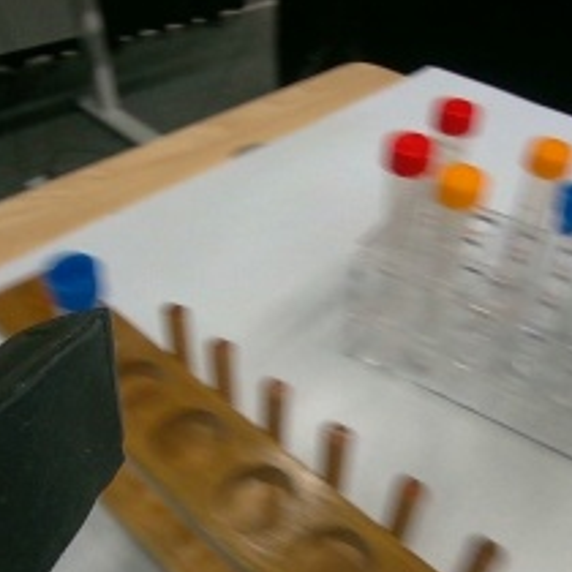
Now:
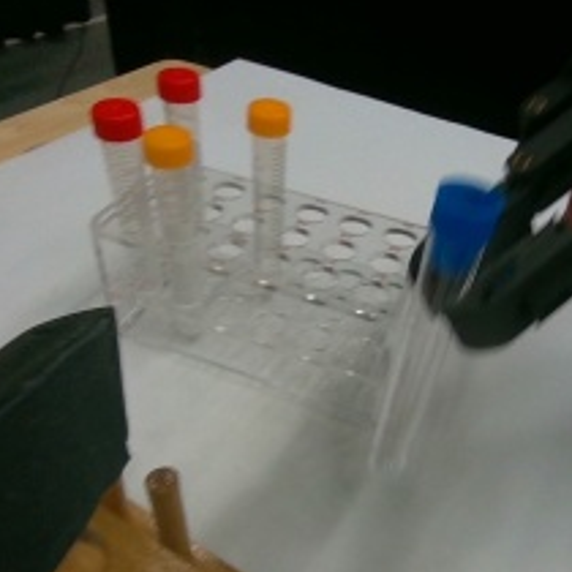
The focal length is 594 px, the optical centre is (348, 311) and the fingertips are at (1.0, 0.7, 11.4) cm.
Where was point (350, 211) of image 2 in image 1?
out of view
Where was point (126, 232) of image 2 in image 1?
[387, 263]
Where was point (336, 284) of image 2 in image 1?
out of view
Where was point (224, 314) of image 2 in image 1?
[470, 352]
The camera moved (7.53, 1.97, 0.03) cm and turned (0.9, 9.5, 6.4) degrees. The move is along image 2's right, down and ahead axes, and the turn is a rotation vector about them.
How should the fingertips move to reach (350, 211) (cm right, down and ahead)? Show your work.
Match in image 1: out of view, so can't triangulate
Depth ~ 31.4 cm
Right of the camera = (x - centre x) * depth / focal length = (350 - 348) * 31.4 / 594 = 0.1 cm
Down from the camera = (y - centre y) * depth / focal length = (211 - 311) * 31.4 / 594 = -5.3 cm
Offset = (right, down, depth) - fingertips = (0.1, -5.3, 31.4) - (1.0, 0.7, 11.4) = (-0.9, -6.0, 20.0) cm
Between the fingers? no
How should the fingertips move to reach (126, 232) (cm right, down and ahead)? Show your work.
Match in image 1: (387, 263)
Lens distortion: small
Without the rotation = (387, 263) rotated by (-0.9, -9.5, -6.4) degrees = (283, 274)
Parallax in x = 283 - 126 = 157 px
Pixels from centre = 283 - 348 = -65 px
Depth = (focal length * move right - pixels from centre * move ahead) / parallax = (594 * 7.53 - (-65) * 0.03) / 157 = (4472.82 - (-1.95)) / 157 = 4474.77 / 157 = 28.5 cm
Right of the camera = (x - centre x) * depth / focal length = (126 - 348) * 28.5 / 594 = -10.7 cm
Down from the camera = (y - centre y) * depth / focal length = (232 - 311) * 28.5 / 594 = -3.8 cm
Offset = (right, down, depth) - fingertips = (-10.7, -3.8, 28.5) - (1.0, 0.7, 11.4) = (-11.7, -4.5, 17.1) cm
Between the fingers? no
